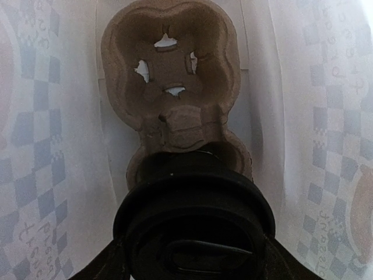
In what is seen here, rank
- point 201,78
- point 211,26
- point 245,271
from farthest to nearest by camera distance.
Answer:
point 201,78 → point 211,26 → point 245,271

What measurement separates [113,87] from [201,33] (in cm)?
7.0

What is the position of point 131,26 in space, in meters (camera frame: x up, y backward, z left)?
(0.075, -0.114, 0.039)

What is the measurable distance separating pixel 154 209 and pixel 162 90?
9.1 centimetres

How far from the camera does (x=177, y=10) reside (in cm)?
11.3

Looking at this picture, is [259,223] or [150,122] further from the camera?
[150,122]

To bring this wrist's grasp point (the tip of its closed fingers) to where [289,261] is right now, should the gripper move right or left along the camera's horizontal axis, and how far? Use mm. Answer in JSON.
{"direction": "right", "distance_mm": 36}

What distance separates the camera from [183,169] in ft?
0.28

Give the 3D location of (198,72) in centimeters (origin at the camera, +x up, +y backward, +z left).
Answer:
(4.8, -13.8, -0.7)

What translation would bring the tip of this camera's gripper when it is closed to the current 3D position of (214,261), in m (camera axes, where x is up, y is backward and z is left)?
(0.001, 0.017, -0.009)

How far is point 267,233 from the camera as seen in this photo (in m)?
0.08

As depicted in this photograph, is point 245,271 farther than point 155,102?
No

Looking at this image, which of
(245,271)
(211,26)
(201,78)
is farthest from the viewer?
(201,78)

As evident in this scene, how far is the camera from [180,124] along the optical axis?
4.91 inches

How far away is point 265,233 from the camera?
0.08 metres

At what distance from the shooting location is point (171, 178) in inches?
3.19

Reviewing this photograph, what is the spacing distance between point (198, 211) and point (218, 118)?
0.240ft

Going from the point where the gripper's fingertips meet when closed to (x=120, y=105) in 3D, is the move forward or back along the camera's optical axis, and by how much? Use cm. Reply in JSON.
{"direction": "forward", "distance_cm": 2.7}

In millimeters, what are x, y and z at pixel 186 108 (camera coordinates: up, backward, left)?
(19, -124, 2)

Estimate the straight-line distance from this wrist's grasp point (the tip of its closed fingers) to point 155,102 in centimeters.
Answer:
9.4

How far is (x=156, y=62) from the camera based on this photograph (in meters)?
0.14

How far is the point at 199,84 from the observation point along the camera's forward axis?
5.50 inches

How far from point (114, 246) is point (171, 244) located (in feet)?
0.08

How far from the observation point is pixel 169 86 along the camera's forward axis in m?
0.14

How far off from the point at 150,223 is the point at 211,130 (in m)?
0.08
